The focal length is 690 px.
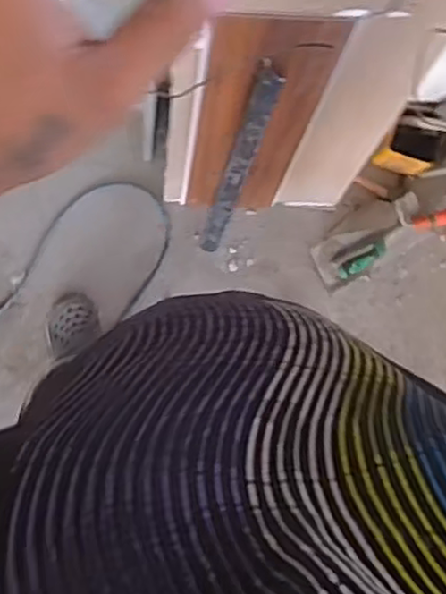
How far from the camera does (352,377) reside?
400 millimetres

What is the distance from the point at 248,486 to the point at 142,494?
4.7 centimetres

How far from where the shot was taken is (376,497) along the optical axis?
289 mm

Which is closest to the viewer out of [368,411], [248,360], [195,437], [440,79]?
[195,437]

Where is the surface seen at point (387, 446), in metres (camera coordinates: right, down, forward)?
(0.075, 0.068, 0.321)

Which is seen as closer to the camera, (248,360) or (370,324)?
(248,360)

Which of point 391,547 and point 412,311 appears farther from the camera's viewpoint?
point 412,311

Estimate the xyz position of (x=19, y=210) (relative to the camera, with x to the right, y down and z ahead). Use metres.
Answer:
(-0.445, -0.189, 1.493)

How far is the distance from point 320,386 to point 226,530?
5.35 inches

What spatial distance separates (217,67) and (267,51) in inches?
3.33

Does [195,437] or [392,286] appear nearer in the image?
[195,437]

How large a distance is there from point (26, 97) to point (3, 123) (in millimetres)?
13

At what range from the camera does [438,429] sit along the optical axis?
0.336m

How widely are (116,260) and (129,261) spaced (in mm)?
28

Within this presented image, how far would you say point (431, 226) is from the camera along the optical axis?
156.6cm

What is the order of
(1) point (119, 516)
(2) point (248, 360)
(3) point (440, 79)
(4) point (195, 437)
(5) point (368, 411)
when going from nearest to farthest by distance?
1. (1) point (119, 516)
2. (4) point (195, 437)
3. (5) point (368, 411)
4. (2) point (248, 360)
5. (3) point (440, 79)

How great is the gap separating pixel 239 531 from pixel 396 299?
4.461 ft

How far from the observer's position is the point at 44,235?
1.509 m

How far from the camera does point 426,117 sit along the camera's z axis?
142.3cm

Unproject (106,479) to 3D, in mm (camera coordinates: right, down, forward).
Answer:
(-47, 73, 282)

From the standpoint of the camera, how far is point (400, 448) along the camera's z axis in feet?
1.048

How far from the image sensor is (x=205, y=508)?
10.75 inches

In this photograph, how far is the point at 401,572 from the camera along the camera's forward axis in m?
0.257
